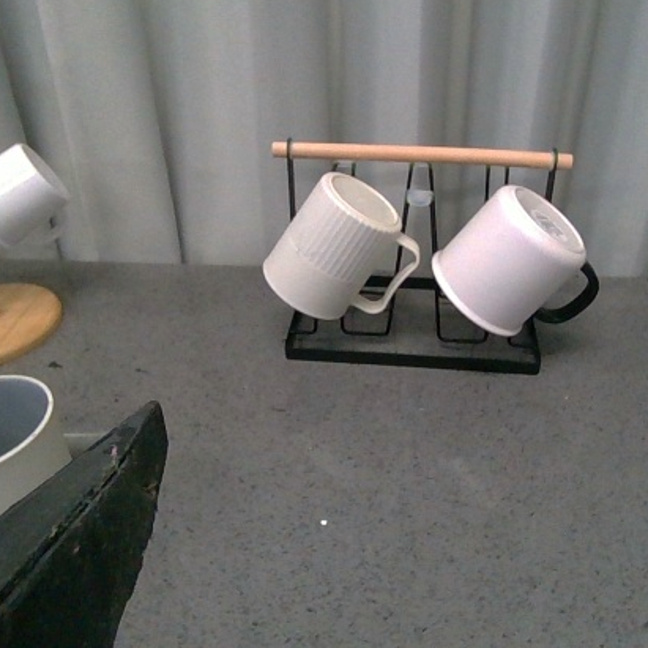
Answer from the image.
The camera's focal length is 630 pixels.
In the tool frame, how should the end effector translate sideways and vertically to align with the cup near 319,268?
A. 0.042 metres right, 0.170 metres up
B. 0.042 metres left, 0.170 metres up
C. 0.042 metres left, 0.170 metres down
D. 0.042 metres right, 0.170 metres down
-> C
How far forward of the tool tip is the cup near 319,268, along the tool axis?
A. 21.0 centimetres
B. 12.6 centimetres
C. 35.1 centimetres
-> C
